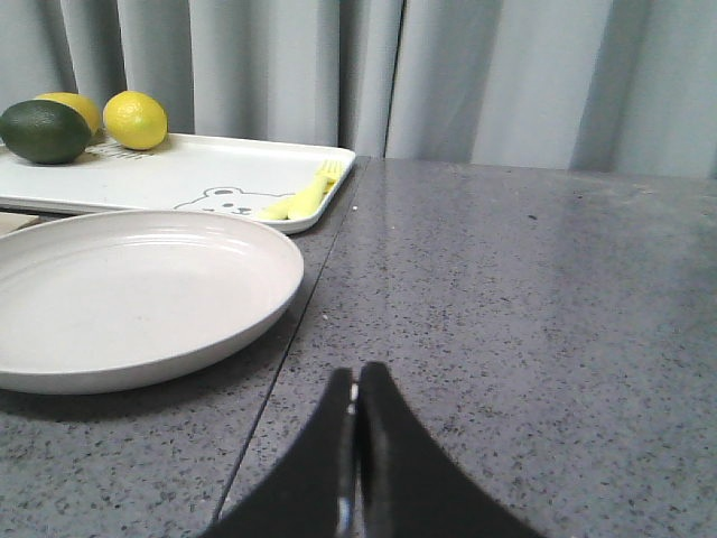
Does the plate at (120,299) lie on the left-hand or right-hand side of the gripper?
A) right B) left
B)
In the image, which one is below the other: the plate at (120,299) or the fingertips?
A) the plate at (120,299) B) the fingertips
B)
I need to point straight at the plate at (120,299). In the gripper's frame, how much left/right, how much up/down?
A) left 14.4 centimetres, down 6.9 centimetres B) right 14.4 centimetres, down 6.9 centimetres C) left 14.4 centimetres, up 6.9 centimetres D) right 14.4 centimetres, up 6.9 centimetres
A)
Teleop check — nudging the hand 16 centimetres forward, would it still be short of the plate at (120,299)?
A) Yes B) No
A)
